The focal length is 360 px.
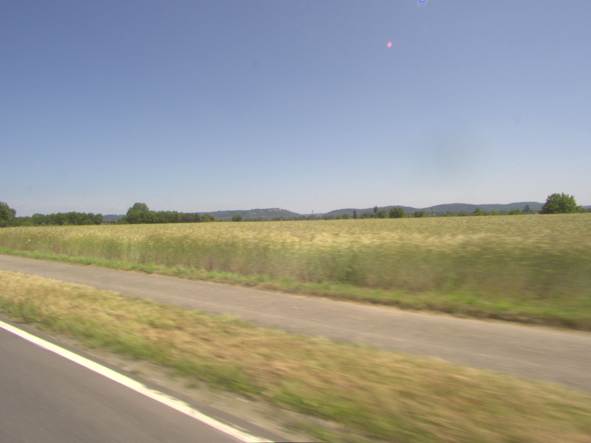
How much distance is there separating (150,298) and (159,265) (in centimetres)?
568

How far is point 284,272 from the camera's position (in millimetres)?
11301

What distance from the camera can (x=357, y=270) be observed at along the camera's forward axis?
10.1 meters

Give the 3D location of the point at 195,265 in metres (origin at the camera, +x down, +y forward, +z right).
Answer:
(1.68, 14.13, -3.91)

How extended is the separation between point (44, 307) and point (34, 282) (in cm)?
383

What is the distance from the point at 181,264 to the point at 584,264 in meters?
12.5

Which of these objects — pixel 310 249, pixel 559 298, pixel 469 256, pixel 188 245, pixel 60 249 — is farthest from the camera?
pixel 60 249

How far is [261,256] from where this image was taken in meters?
12.1

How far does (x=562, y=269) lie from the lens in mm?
7482

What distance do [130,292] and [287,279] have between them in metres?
3.89

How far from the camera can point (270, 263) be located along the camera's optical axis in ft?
38.2

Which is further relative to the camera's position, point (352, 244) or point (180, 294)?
point (352, 244)

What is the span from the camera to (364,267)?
31.9 feet

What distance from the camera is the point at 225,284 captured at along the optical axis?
987cm

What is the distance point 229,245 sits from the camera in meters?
13.1

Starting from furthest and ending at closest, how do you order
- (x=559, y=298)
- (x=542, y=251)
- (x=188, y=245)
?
(x=188, y=245) > (x=542, y=251) > (x=559, y=298)

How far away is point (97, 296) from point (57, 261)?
38.1 ft

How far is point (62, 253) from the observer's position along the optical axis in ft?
63.2

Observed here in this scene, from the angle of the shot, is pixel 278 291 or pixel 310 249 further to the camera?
pixel 310 249

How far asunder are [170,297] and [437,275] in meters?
6.08

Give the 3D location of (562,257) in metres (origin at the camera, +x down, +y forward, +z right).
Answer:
(0.72, 7.53, 5.45)

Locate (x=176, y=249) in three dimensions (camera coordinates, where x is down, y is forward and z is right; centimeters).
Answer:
(112, 1482, -493)

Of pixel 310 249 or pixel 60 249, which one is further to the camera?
pixel 60 249
